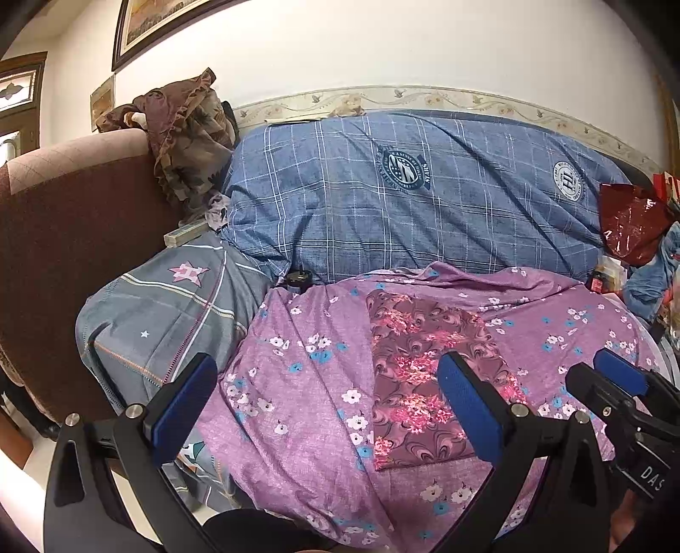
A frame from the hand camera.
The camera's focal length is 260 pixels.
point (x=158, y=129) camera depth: 51 cm
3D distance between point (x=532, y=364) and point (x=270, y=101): 109 cm
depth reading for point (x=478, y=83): 63 cm
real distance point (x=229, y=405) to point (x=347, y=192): 54 cm
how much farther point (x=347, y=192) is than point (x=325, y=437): 34 cm
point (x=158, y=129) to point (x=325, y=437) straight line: 78 cm
